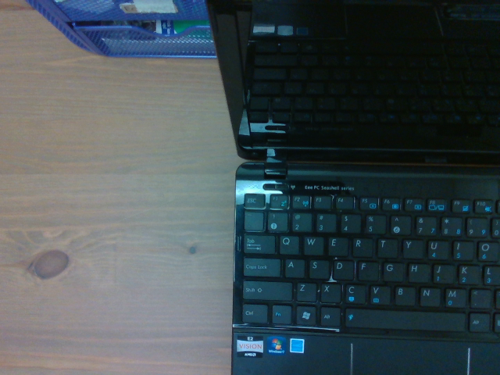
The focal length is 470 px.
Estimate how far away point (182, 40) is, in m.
0.358
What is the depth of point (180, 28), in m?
0.346
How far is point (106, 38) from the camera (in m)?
0.357
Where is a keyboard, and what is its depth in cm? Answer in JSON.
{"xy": [368, 265], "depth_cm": 33.2}
